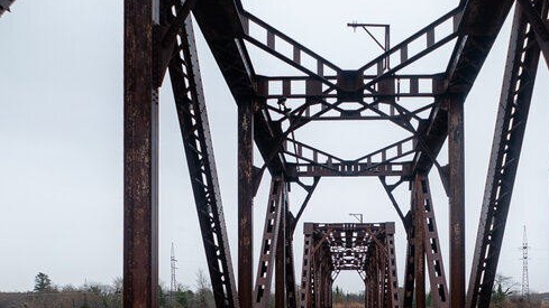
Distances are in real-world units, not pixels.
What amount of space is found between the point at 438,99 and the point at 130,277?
684 centimetres

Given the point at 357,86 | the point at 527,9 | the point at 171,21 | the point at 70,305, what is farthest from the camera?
the point at 70,305

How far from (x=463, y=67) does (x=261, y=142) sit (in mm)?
4791

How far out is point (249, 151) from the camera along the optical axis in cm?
943

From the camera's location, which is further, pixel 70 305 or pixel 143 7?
pixel 70 305

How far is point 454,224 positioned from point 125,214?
5981 mm

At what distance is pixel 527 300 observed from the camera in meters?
40.1

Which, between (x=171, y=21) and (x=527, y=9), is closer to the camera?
(x=527, y=9)

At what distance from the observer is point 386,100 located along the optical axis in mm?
9055

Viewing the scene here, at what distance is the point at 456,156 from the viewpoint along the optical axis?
8595 mm

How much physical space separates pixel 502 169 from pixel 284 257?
8.39 metres

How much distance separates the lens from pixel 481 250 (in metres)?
5.87

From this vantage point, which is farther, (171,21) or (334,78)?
(334,78)

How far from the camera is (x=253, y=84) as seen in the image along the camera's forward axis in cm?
942

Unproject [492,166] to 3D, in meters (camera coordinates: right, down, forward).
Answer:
(2.59, 0.16, 5.50)

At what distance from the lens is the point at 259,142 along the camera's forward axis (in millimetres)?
11283

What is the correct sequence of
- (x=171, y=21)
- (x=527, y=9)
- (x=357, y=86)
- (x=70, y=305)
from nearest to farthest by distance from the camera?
(x=527, y=9)
(x=171, y=21)
(x=357, y=86)
(x=70, y=305)

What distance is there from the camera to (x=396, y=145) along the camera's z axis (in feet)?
41.3

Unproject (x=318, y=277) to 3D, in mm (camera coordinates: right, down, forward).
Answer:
(2630, 7129, 26818)

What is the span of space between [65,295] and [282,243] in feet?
169

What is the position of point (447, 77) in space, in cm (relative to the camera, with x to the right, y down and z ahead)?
(319, -133, 878)

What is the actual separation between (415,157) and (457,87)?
10.4 ft

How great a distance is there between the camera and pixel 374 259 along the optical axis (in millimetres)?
27460
